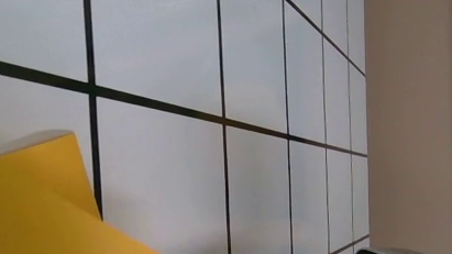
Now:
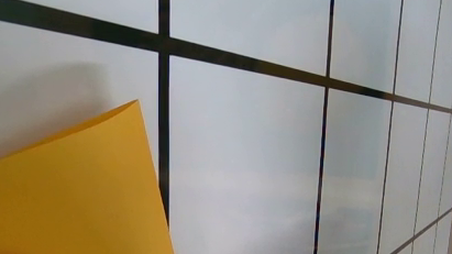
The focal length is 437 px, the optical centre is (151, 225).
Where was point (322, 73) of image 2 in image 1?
[219, 113]
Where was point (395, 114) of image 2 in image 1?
[296, 152]
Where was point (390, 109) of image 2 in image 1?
[287, 146]
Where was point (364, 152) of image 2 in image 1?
[267, 178]
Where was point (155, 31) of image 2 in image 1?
[85, 81]
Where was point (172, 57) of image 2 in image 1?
[98, 98]
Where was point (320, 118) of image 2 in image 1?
[222, 148]
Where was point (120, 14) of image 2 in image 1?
[60, 70]
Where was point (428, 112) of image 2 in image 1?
[326, 151]
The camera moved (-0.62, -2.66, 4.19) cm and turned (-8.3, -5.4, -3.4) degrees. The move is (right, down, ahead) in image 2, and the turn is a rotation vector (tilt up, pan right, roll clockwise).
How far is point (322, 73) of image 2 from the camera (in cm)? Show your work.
Same point in image 1: (219, 113)
Lens distortion: small
Corrected for the turn = (219, 113) rotated by (8.3, 5.4, 3.4) degrees = (276, 45)
Shift in x = 276 − 322 = -46 px
Pixels from centre = 276 − 151 = 125 px
Depth = (focal length × move right − pixels from centre × move ahead) / shift = (437 × (-0.62) − 125 × 4.19) / (-46) = (-270.94 − 523.75) / (-46) = -794.69 / (-46) = 17.3 cm
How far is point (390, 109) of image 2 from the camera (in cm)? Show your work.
Same point in image 1: (287, 146)
Lens distortion: small
Corrected for the turn = (287, 146) rotated by (8.3, 5.4, 3.4) degrees = (347, 84)
Shift in x = 347 − 390 = -43 px
Pixels from centre = 347 − 151 = 196 px
Depth = (focal length × move right − pixels from centre × move ahead) / shift = (437 × (-0.62) − 196 × 4.19) / (-43) = (-270.94 − 821.24) / (-43) = -1092.18 / (-43) = 25.4 cm
